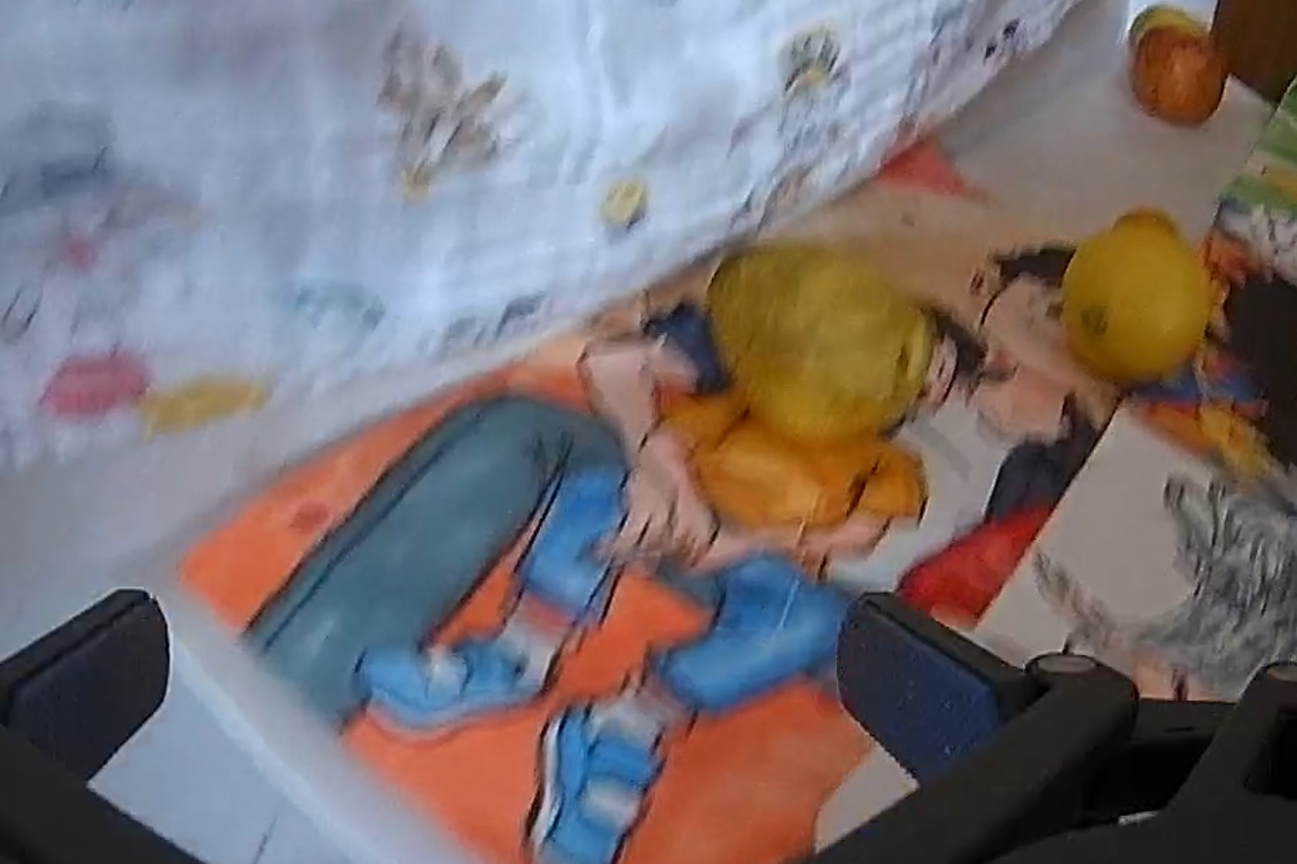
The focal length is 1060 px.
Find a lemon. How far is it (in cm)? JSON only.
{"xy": [821, 343], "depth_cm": 26.5}
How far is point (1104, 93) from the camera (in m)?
0.559
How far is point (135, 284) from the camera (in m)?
0.186
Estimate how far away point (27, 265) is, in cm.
16.9
